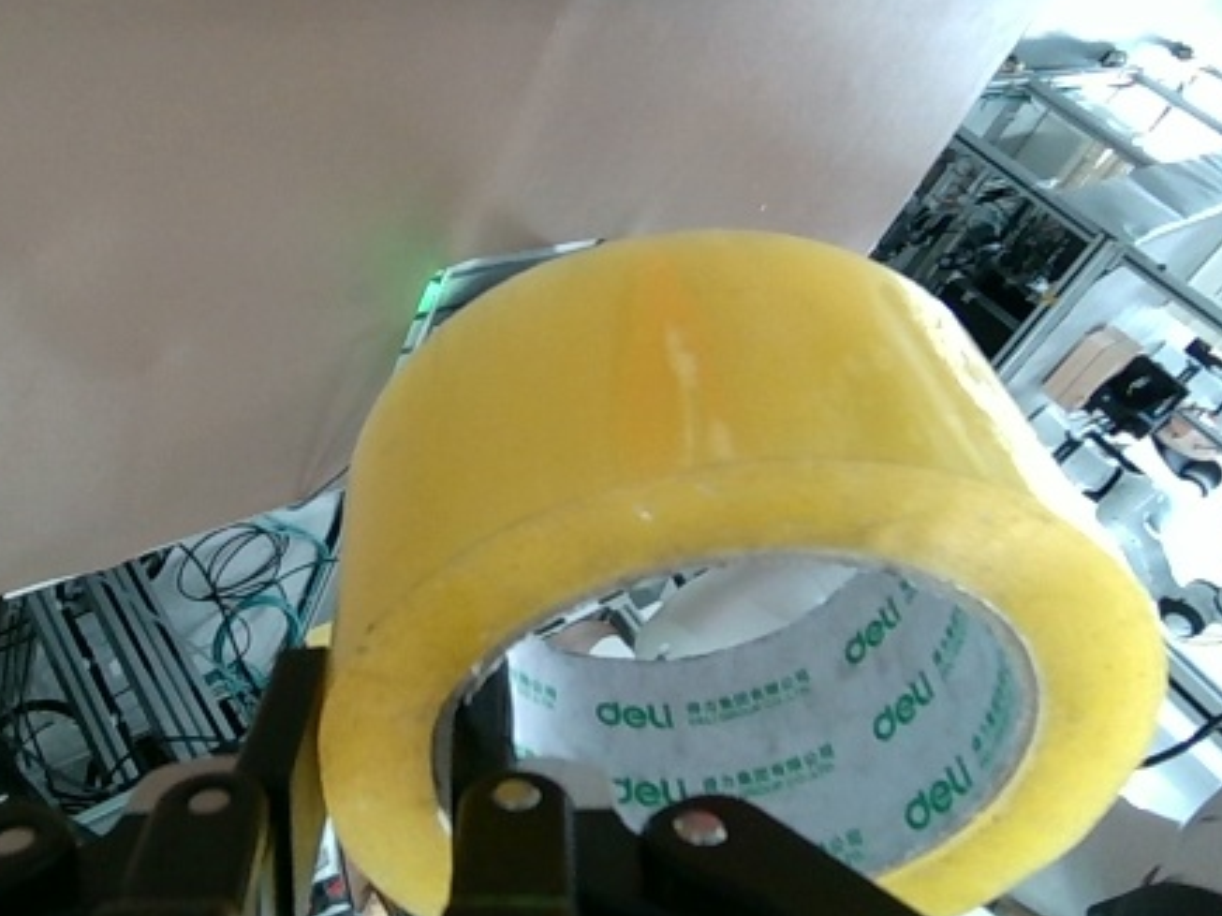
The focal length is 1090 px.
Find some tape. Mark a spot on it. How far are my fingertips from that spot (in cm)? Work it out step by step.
Where the fingertips would meet: at (392, 710), depth ≈ 16.4 cm
Tape: at (672, 400), depth ≈ 11.9 cm
Forward = object depth - fingertip depth = 11.9 - 16.4 = -4.5 cm
Right of the fingertips ≈ 3.3 cm
Down from the fingertips ≈ -5.1 cm
Straight-line distance = √(forward² + right² + down²) = √((-4.5)² + 3.3² + (-5.1)²) = 7.6 cm
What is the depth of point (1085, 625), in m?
0.126
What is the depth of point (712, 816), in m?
0.108
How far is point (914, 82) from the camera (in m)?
1.197
